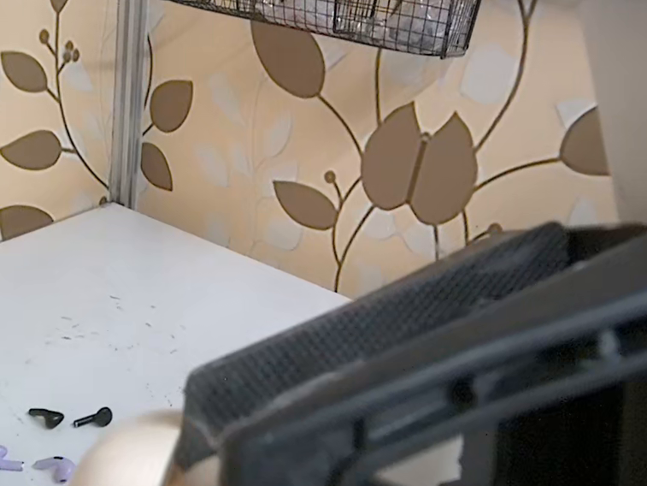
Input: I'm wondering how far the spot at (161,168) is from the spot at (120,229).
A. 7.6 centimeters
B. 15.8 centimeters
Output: B
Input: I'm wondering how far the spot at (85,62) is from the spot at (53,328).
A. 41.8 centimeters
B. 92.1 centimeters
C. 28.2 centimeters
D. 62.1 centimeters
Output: A
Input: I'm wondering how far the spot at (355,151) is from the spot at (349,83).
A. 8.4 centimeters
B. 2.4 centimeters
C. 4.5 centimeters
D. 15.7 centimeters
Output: A
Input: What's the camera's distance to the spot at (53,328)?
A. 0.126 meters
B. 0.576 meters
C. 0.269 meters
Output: B
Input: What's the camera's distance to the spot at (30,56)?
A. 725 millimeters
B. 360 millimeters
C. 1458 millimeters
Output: A
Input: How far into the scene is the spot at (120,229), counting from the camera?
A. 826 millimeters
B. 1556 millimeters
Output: A
